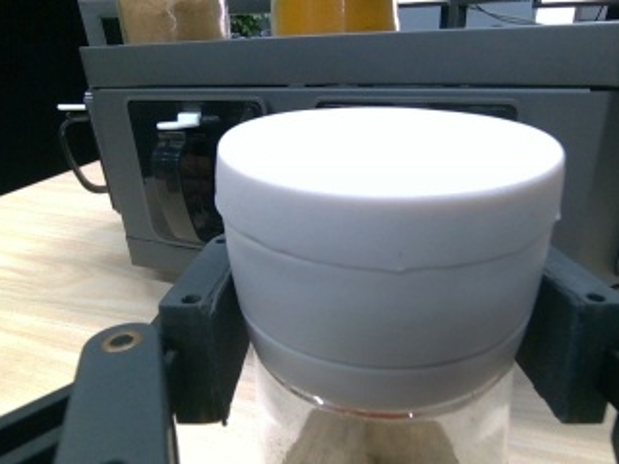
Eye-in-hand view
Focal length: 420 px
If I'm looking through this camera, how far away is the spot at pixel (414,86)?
6.7 inches.

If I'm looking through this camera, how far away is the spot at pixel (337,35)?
6.9 inches.

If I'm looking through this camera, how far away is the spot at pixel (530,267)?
2.6 inches.

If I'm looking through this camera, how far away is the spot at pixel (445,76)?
6.3 inches.

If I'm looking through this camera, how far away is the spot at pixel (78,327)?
10.6 inches.

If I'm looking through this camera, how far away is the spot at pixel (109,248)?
14.5 inches.

